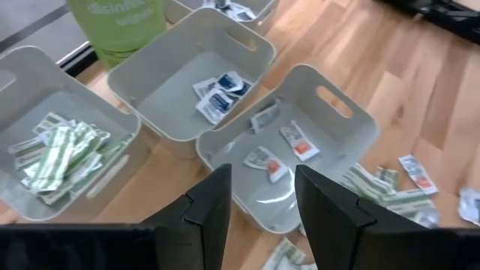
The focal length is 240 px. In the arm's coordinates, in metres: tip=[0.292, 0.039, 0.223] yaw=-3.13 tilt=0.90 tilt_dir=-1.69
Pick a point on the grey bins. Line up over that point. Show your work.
Grey bins: pixel (301, 150)
Where the gripper would land: (223, 243)
Gap right in the image ~ 0.106 m
Gap up in the image ~ 0.125 m
Image right, in the arm's axes = (cos(yaw), sin(yaw)) = (cos(-3.13), sin(-3.13)) = (-1.000, -0.012)
Image up, in the arm's axes = (-sin(yaw), cos(yaw)) = (0.012, -1.000)
Move = gap right * image right + gap up * image up = 0.106 * (-1.000, -0.012) + 0.125 * (0.012, -1.000) = (-0.104, -0.126) m
Goal = tip + move = (0.292, 0.039) + (-0.104, -0.126) = (0.188, -0.087) m
Distance to move = sqrt((-0.104)**2 + (-0.126)**2) = 0.163 m
Lined up before the move (within 0.02 m)? 0.163 >= 0.02, so no
